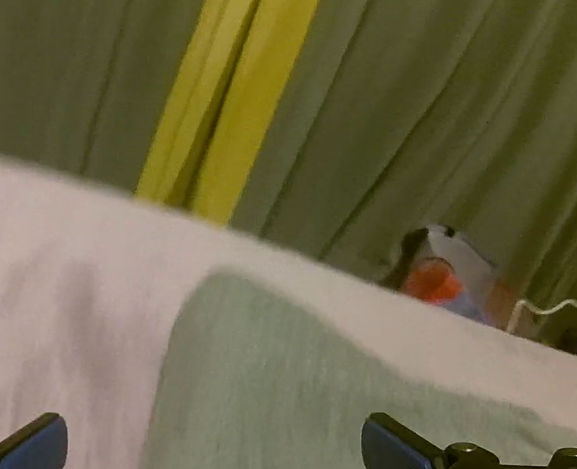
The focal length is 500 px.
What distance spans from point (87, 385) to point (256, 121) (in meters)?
0.84

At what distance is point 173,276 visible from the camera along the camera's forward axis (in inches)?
14.48

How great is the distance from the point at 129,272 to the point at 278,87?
2.392 feet

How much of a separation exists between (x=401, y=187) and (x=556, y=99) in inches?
18.15

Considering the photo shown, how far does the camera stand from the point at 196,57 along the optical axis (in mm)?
926

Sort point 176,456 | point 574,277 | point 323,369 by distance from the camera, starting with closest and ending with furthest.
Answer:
1. point 176,456
2. point 323,369
3. point 574,277

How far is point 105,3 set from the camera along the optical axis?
0.86 m

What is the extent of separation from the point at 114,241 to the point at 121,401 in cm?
15.6

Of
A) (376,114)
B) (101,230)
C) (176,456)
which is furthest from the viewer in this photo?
(376,114)

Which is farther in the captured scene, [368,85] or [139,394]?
[368,85]

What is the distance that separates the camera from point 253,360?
24.7 cm

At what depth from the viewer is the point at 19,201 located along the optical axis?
366 mm

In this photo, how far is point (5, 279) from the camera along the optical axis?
287mm

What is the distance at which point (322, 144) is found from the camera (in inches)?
42.23

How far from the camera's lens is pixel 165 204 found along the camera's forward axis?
1099mm

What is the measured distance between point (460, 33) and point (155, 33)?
633mm

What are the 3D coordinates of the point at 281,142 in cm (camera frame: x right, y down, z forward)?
(-1.1, -18.9, 101.7)

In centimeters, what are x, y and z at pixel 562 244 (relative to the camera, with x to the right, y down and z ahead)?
(76.6, 0.4, 123.2)

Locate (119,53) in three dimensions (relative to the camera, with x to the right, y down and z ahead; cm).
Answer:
(-32.4, -37.3, 91.7)

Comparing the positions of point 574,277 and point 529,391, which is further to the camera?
point 574,277

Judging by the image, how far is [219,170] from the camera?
3.505ft

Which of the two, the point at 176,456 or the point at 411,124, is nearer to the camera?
the point at 176,456

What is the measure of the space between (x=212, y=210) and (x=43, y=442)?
1002 millimetres
